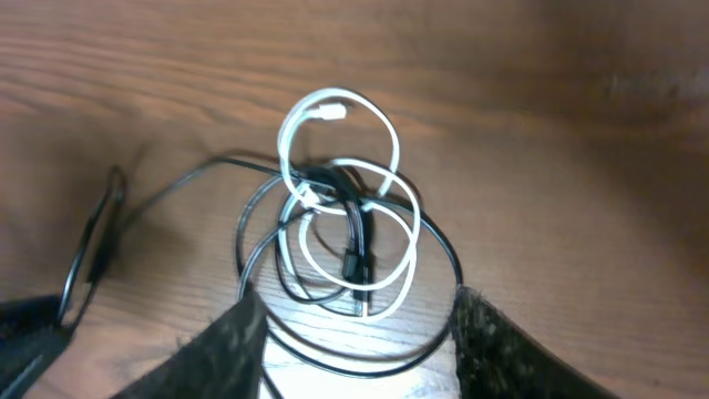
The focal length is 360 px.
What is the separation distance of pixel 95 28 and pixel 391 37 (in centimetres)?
27.0

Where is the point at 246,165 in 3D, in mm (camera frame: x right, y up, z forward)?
(-86, 26, 295)

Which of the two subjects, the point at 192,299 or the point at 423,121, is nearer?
the point at 423,121

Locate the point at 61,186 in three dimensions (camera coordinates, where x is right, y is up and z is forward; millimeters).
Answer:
(-264, 10, 325)

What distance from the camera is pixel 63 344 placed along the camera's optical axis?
0.712ft

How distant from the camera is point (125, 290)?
1.017ft

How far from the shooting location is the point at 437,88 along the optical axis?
27.4 cm

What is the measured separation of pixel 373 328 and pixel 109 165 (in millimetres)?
269

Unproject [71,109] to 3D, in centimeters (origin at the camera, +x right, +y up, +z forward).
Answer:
(-25.6, 8.1, 32.6)

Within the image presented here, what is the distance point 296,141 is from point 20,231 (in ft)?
0.905

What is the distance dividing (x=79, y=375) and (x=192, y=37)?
31.3 cm

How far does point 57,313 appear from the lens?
234 mm

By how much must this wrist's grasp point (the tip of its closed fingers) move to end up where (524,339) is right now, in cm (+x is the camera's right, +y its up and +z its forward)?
(3.3, 0.8, -2.7)

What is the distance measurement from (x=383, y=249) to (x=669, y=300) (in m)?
0.197

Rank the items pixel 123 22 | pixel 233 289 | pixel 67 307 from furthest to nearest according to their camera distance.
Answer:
1. pixel 123 22
2. pixel 233 289
3. pixel 67 307

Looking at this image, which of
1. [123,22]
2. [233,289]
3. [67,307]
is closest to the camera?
[67,307]

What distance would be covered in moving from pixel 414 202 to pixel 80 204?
0.296 metres

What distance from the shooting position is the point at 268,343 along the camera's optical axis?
287 mm

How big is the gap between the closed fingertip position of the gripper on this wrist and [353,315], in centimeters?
19.1

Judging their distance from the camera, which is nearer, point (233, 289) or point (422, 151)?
point (422, 151)

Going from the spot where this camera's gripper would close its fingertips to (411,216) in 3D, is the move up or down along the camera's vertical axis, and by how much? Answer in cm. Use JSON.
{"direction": "up", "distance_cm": 2.1}

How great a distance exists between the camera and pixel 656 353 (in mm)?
243

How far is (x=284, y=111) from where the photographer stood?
293 millimetres

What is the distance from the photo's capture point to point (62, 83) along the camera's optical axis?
329 mm

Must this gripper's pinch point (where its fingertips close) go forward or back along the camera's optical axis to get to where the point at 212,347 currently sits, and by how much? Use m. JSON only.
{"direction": "back", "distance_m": 0.029}

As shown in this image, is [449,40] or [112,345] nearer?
[449,40]

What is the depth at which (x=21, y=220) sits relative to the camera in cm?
33.0
